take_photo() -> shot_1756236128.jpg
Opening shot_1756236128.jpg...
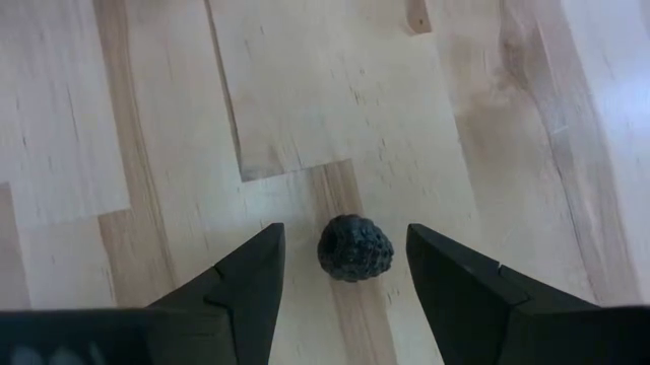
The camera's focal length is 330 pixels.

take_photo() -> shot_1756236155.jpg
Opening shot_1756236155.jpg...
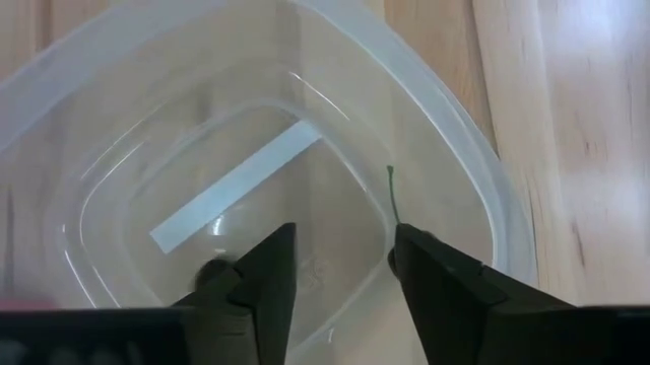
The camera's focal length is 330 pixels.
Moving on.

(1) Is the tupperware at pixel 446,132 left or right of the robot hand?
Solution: right
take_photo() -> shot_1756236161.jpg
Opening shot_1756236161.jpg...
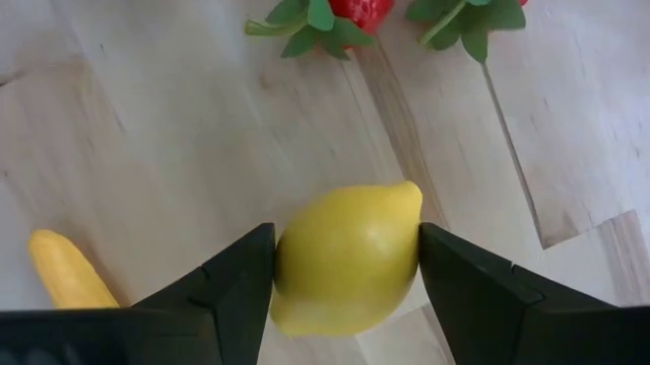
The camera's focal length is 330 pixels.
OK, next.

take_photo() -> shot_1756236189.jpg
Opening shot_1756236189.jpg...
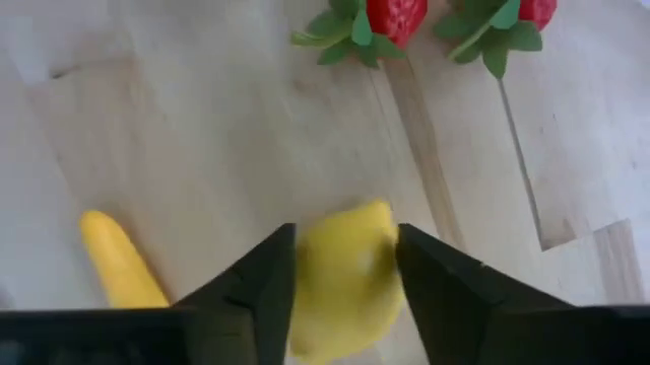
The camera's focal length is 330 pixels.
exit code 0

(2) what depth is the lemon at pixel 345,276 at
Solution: 10.5 cm
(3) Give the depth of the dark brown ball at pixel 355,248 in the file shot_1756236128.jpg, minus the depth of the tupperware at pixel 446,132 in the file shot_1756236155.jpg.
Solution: -5.5 cm
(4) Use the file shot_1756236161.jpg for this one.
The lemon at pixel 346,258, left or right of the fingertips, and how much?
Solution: 0.4 cm to the left
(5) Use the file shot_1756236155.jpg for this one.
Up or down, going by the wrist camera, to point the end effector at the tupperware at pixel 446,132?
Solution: up
